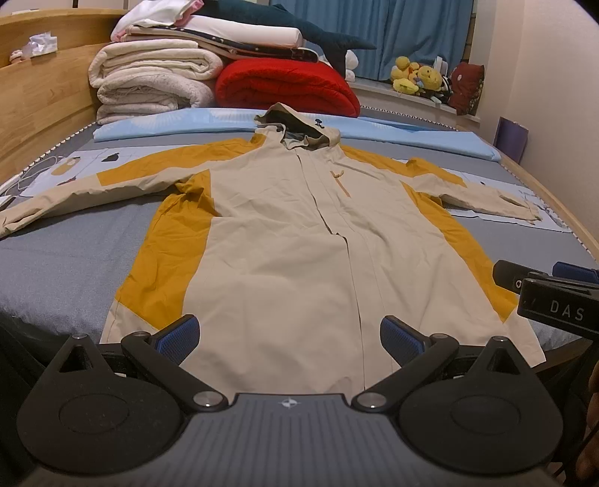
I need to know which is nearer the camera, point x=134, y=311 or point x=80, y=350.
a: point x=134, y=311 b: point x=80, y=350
b: point x=80, y=350
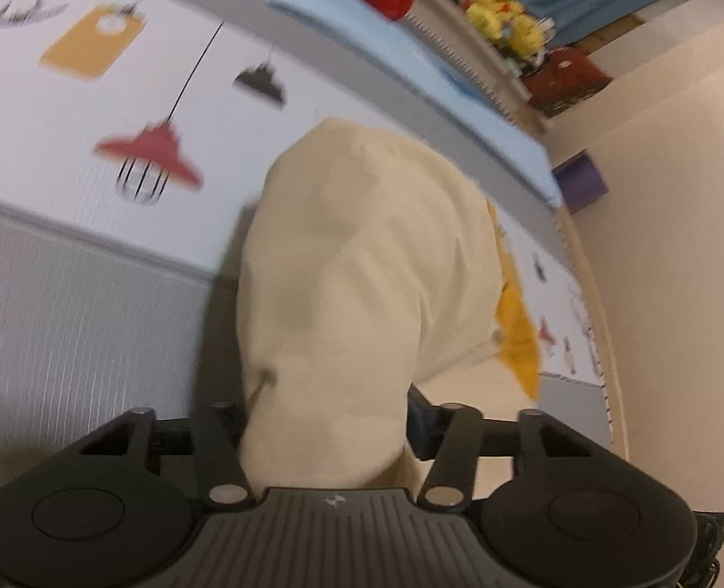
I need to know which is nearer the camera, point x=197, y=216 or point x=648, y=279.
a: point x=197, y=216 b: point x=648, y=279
a: point x=197, y=216
